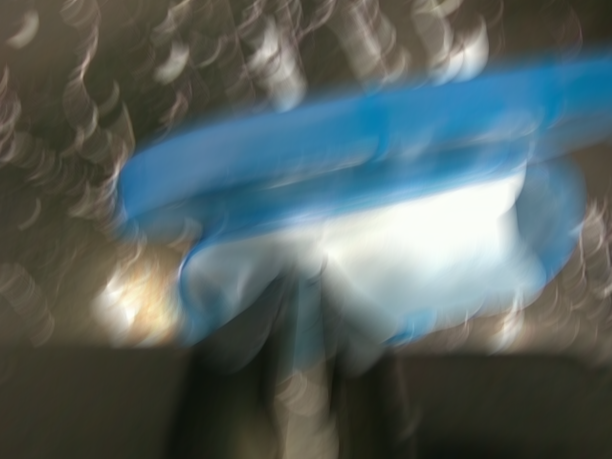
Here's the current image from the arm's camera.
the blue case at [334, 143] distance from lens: 8 centimetres
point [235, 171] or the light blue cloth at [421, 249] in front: point [235, 171]
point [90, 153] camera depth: 13 centimetres
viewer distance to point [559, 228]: 15 centimetres
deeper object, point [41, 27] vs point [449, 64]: point [449, 64]
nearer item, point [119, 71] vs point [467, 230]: point [119, 71]
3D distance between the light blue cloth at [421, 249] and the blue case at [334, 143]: 9 centimetres
